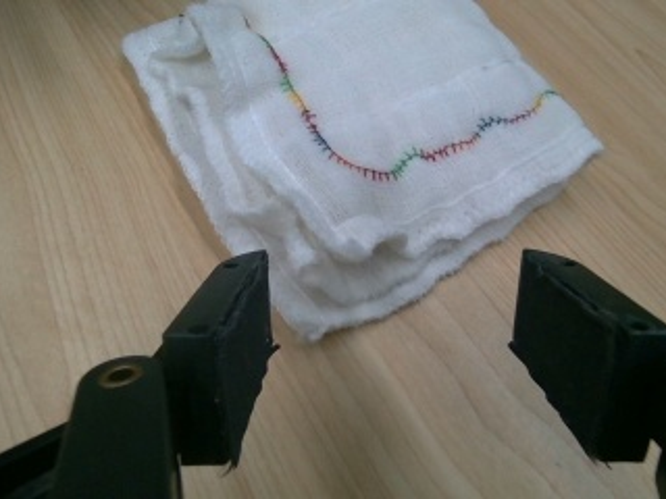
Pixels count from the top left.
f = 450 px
<question>depth from camera for the surface at (x=21, y=107)
A rough figure will do.</question>
<answer>18 cm</answer>
<question>Give me the depth of the surface at (x=184, y=88). A rough figure will do.</question>
<answer>17 cm</answer>
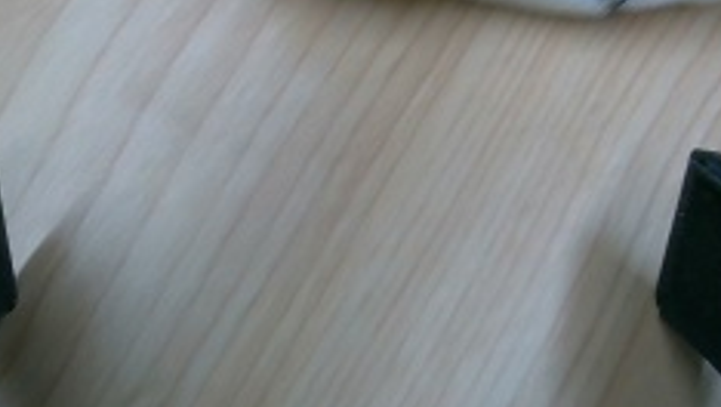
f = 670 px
<question>depth from camera for the surface at (x=343, y=38)
A rough figure will do.</question>
<answer>11 cm</answer>
<question>Give me the depth of the surface at (x=466, y=192). A rough figure will do.</question>
<answer>10 cm</answer>
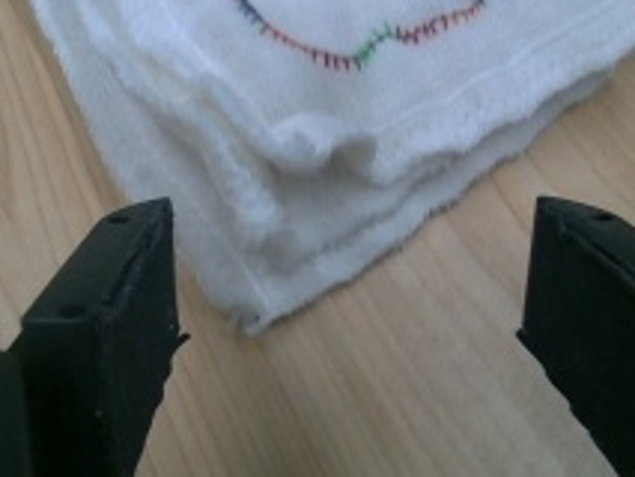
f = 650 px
<question>depth from camera for the surface at (x=603, y=418)
A rough figure will do.</question>
<answer>8 cm</answer>
<question>Give me the depth of the surface at (x=490, y=430). A rough figure will do.</question>
<answer>14 cm</answer>
